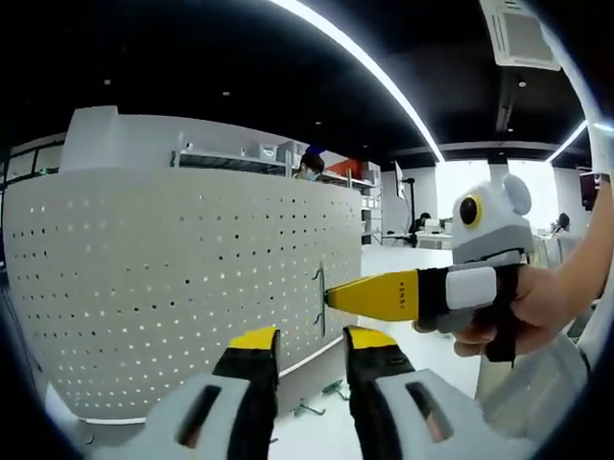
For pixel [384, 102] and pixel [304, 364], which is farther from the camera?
pixel [384, 102]

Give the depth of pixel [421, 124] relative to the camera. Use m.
2.55

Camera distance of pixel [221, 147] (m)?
2.49

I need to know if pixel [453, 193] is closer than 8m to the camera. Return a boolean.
True

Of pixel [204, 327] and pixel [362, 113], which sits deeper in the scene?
pixel [362, 113]

